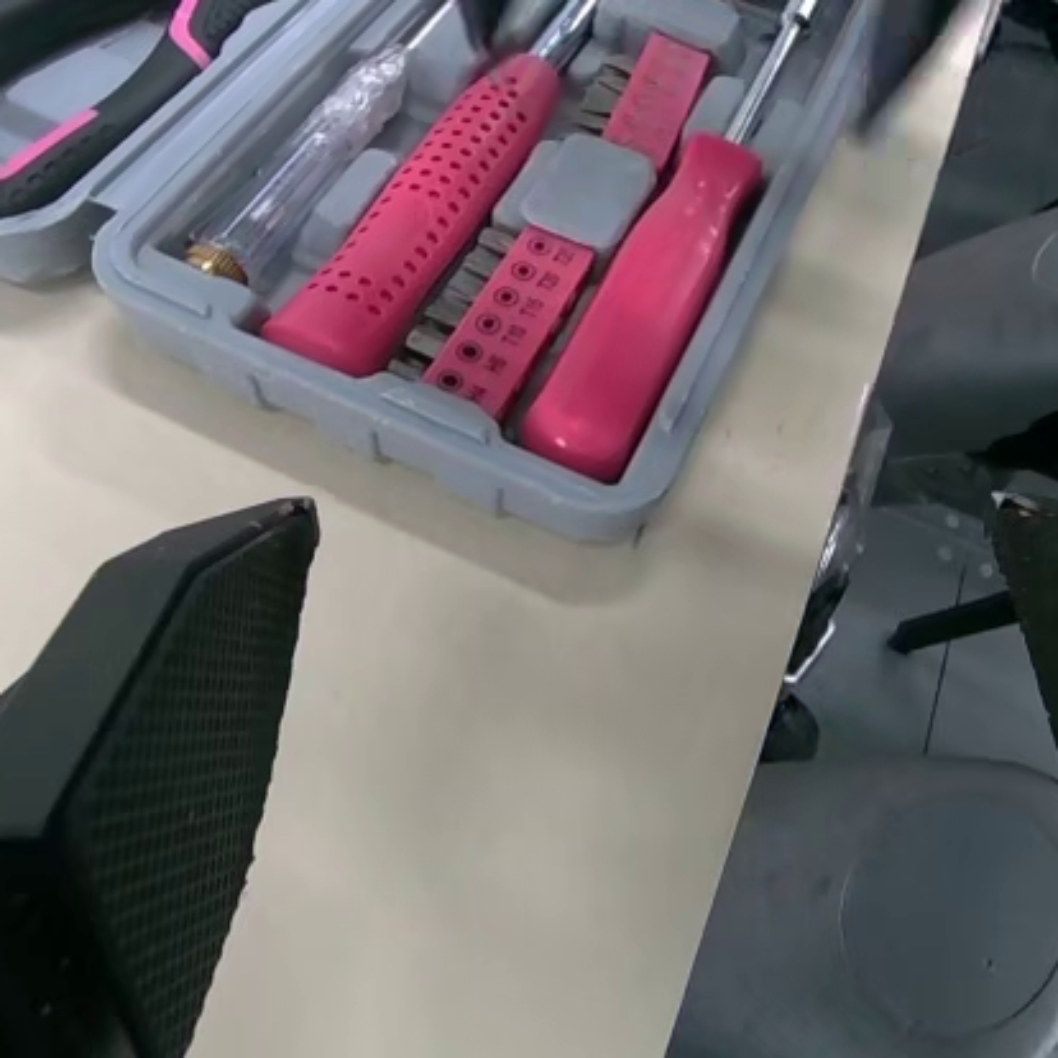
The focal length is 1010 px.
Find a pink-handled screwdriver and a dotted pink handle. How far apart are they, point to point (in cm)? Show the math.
Pink-handled screwdriver: pixel (589, 417), depth ~ 18.1 cm
Dotted pink handle: pixel (343, 323), depth ~ 18.8 cm
Gap in the image plane ~ 4.9 cm
Depth gap = 18.8 - 18.1 = 0.7 cm
Straight-line distance = sqrt(gap in the image plane**2 + depth gap**2) = sqrt(4.9**2 + 0.7**2) = 4.9 cm
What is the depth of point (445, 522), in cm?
18.6
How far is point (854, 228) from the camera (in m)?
0.244
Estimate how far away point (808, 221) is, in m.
0.244
